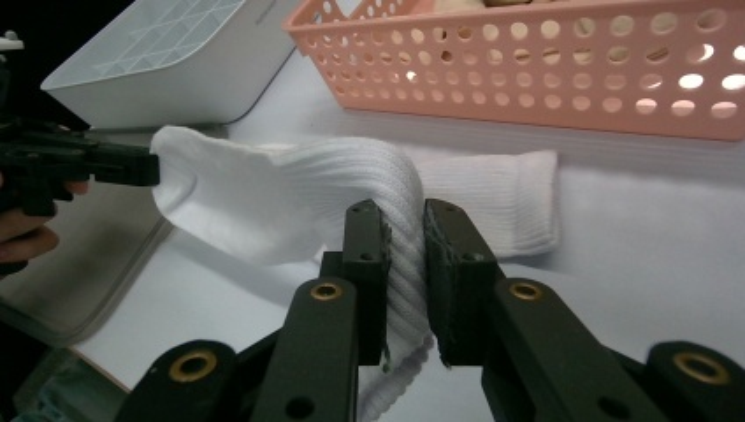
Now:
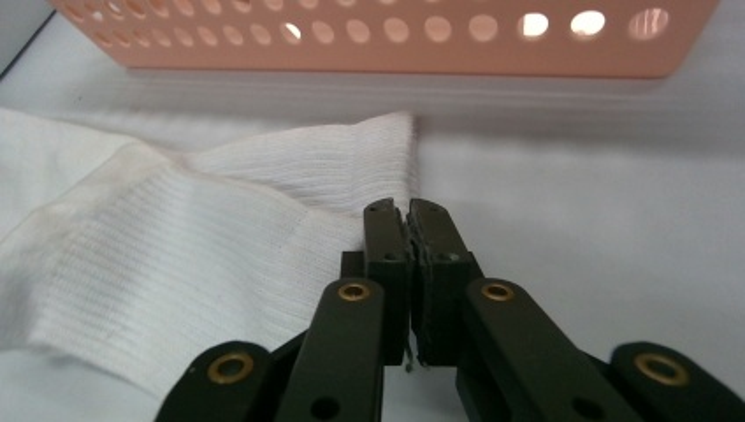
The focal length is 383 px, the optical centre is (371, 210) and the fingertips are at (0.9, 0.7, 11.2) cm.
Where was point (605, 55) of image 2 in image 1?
[694, 124]
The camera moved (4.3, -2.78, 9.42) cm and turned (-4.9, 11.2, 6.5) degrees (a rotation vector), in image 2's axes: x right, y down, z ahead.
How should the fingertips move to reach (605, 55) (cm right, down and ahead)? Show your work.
Match in image 1: (694, 124)
Lens distortion: small, but there's too little parallax to triangulate reliably
Depth by eye ≈ 11.8 cm
Right of the camera = (x - centre x) * depth / focal length = (605 - 371) * 11.8 / 383 = 7.2 cm
Down from the camera = (y - centre y) * depth / focal length = (55 - 210) * 11.8 / 383 = -4.8 cm
From the fingertips = (right, down, depth) - fingertips = (7.2, -4.8, 11.8) - (0.9, 0.7, 11.2) = (6.3, -5.5, 0.6) cm
Is that point where the fingertips would close? no
